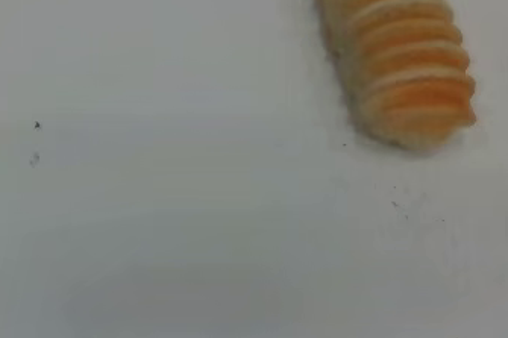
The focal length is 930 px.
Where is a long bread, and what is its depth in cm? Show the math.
Pixel: (395, 31)
Endpoints: (330, 53), (451, 9)
Size in pixels = sqrt((451 - 330)^2 + (53 - 9)^2) = 129 px
Actual size: about 6.6 cm
Distance from the camera = focal length * actual size / size in pixels = 930 * 6.6 / 129 = 47.6 cm
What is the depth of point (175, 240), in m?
0.469
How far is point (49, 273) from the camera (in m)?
0.462
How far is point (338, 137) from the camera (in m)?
0.495
